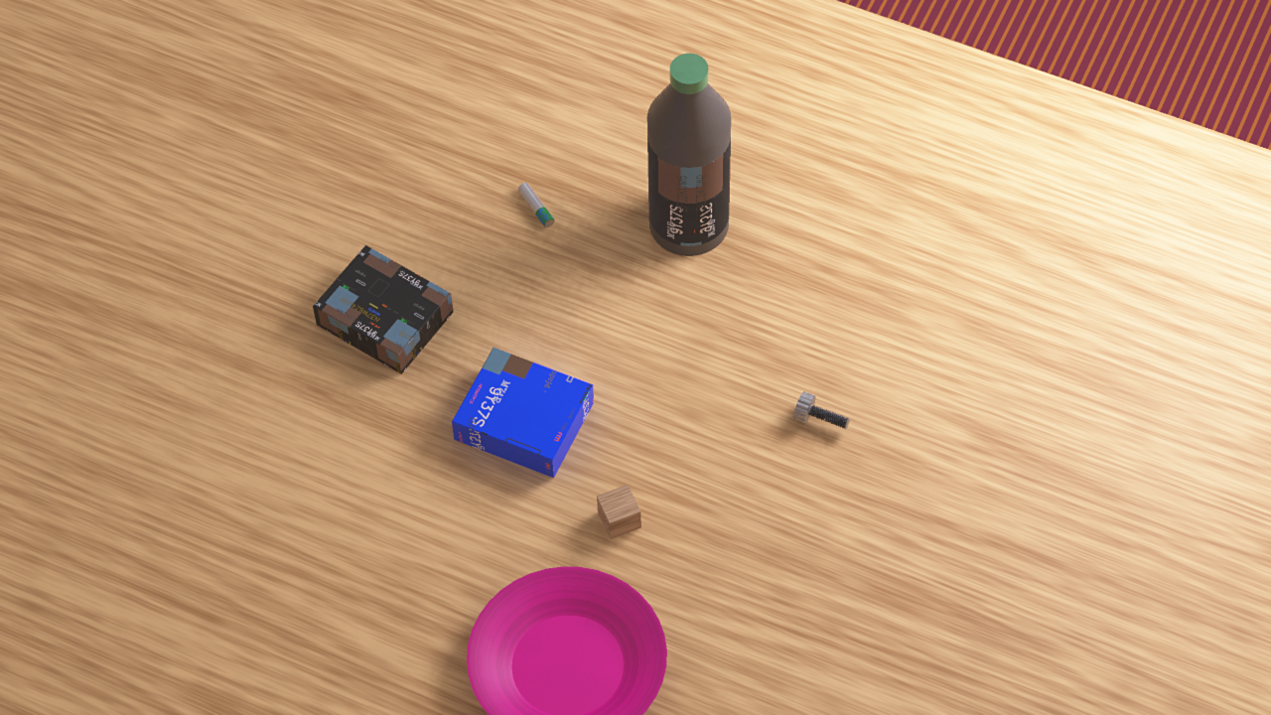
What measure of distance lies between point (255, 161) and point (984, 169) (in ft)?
2.02

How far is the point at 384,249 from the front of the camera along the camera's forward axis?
237.3cm

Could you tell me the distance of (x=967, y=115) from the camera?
2.44 metres

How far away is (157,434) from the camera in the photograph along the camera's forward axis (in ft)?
7.49

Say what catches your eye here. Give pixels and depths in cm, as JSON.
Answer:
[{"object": "box", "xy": [522, 412], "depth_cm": 225.3}, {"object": "bottle", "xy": [689, 161], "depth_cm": 225.2}]

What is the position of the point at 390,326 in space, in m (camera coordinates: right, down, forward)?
(-0.197, -0.025, 2.297)

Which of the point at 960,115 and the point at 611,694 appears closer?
the point at 611,694

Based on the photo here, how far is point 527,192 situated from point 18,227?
0.43 metres

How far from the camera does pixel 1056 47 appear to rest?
365.6cm

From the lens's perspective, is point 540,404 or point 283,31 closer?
point 540,404

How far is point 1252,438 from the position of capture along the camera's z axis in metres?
2.27

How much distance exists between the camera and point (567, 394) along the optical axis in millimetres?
2262

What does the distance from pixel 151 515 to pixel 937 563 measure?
2.017 feet

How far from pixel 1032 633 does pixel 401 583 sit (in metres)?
0.48

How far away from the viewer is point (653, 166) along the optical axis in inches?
89.93

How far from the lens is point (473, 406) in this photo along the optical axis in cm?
225.7

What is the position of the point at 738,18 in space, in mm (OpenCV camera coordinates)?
(90, -296, 2496)
